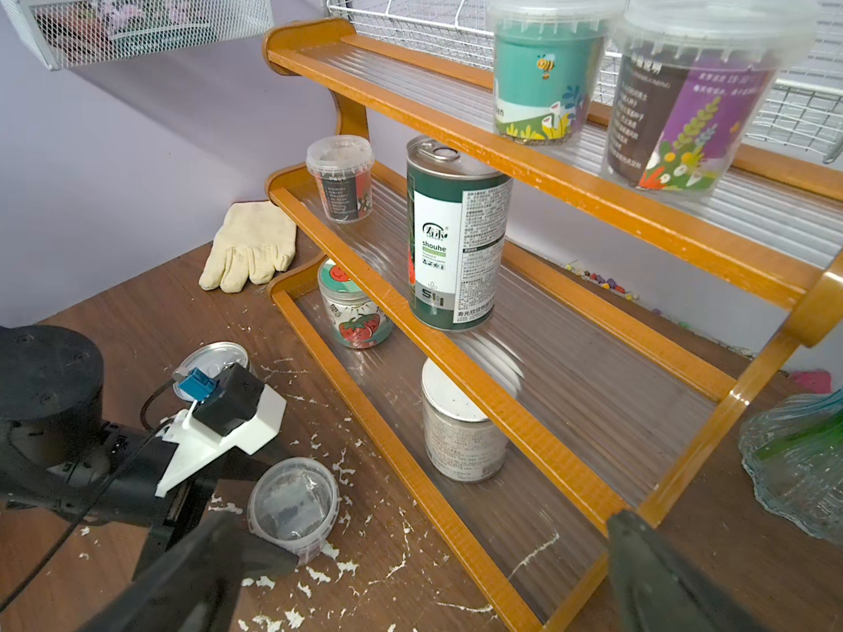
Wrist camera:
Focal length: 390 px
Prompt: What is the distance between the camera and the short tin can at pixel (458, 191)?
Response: 23.6 cm

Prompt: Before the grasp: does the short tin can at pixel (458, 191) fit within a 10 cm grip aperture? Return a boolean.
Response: true

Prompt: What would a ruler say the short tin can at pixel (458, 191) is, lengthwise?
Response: 12.2 cm

